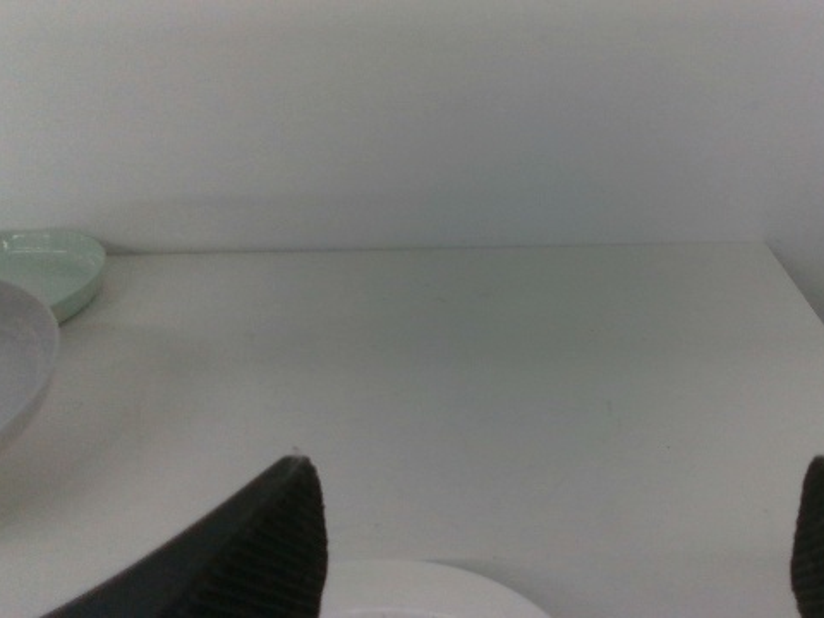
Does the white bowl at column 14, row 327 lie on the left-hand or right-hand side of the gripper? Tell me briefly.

For the white bowl at column 14, row 327, it's left.

